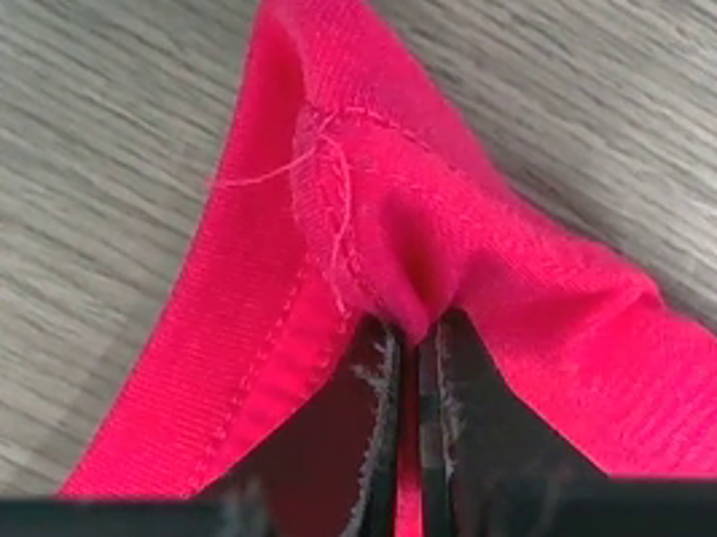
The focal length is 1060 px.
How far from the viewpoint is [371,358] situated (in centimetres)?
12.0

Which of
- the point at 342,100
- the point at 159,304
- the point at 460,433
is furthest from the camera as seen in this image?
the point at 159,304

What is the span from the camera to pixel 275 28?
14.7cm

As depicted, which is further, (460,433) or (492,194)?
(492,194)

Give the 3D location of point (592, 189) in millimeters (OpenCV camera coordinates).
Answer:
(36, -12, 160)

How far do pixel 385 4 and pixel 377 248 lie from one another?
0.04m

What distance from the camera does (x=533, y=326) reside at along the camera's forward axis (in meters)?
0.16

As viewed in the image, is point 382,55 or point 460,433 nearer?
point 460,433

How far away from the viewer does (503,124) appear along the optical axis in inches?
6.16

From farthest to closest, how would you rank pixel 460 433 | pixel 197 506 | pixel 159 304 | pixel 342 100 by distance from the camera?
pixel 159 304 → pixel 342 100 → pixel 460 433 → pixel 197 506

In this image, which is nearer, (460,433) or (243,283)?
(460,433)

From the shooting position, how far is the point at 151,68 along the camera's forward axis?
0.15m

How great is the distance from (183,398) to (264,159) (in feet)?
0.13

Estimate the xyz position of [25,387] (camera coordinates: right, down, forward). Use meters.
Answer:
(-0.051, 0.018, 0.170)

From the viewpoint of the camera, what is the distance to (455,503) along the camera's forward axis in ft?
0.27

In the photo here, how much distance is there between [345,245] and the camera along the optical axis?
146 mm

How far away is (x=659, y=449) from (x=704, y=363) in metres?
0.02

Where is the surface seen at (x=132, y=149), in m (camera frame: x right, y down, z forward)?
(-0.033, -0.018, 0.157)

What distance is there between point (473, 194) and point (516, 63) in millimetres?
22

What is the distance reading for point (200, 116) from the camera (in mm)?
156

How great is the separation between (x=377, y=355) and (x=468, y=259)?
3.3 centimetres

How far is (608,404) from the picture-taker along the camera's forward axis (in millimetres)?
166

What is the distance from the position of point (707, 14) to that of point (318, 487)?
102 mm
